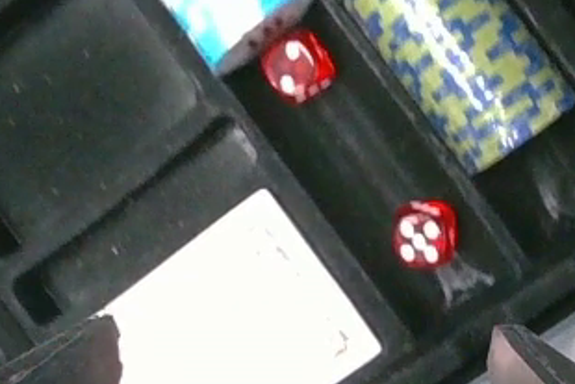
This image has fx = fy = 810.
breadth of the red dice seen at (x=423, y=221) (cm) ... 1.9
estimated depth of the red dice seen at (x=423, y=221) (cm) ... 25.7
